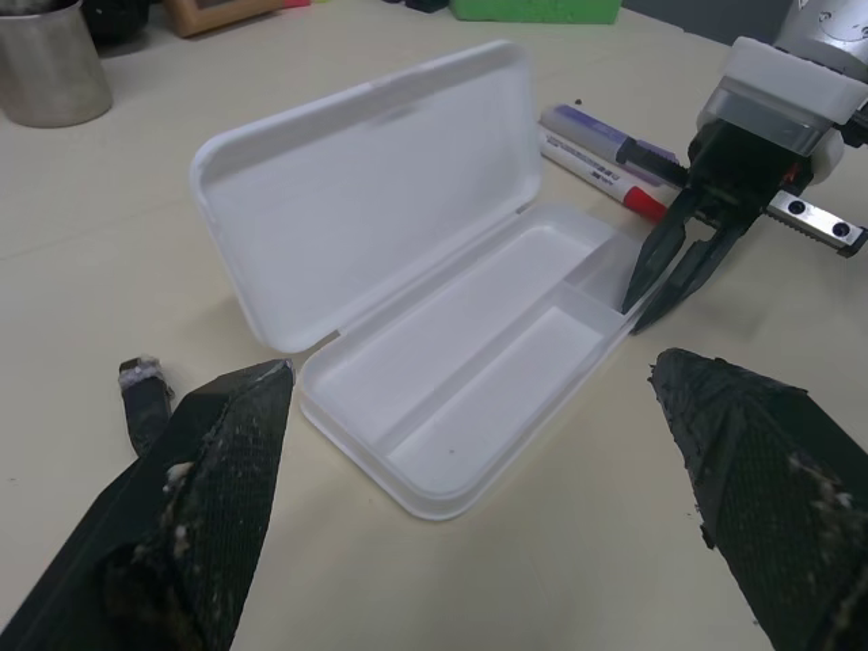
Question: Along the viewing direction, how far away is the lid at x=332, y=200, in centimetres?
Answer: 24.2 cm.

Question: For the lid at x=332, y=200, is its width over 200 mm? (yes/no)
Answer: No.

